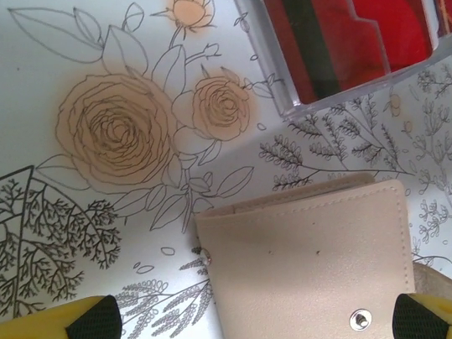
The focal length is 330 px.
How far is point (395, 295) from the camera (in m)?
0.128
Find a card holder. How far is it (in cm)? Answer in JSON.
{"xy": [310, 260], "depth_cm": 11.9}
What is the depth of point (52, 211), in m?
0.102
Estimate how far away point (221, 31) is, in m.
0.133
